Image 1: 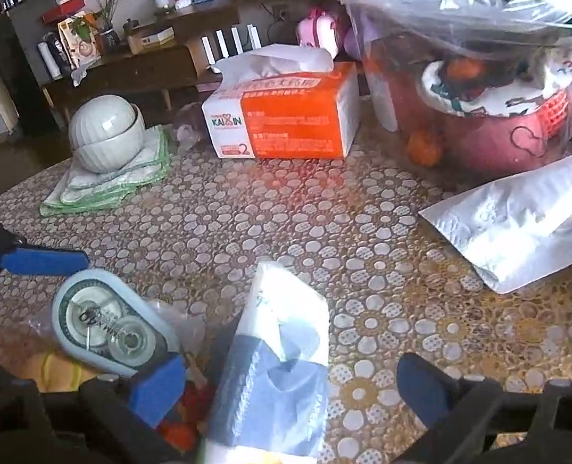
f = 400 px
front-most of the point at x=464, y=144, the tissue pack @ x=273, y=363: the tissue pack @ x=273, y=363
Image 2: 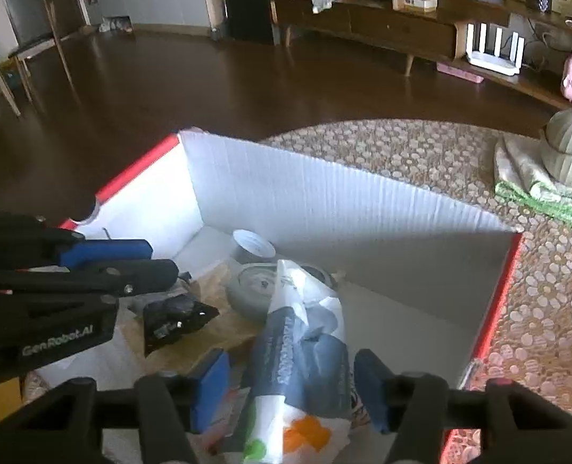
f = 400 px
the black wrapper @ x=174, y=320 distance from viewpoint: 24.2 cm
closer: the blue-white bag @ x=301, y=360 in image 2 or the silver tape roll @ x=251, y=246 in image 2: the blue-white bag
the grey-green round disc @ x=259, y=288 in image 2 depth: 26.8 cm
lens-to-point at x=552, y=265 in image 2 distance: 30.5 cm
